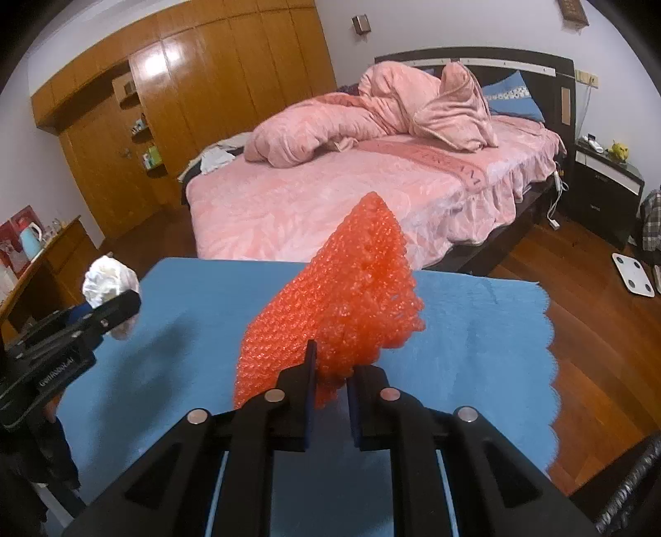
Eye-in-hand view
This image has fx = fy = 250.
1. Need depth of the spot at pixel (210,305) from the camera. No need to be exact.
Roughly 0.28 metres.
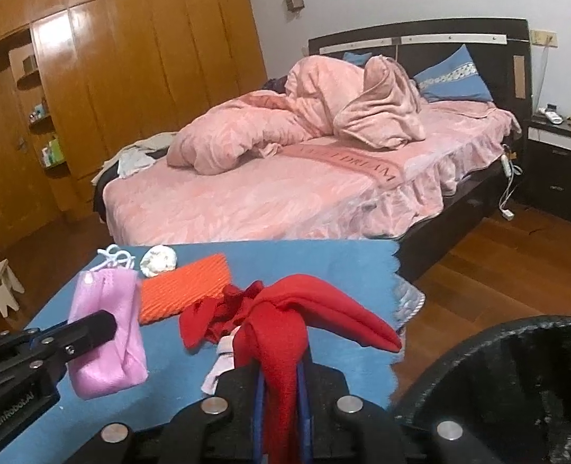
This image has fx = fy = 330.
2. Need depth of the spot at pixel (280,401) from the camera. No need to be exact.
Roughly 0.09 metres.
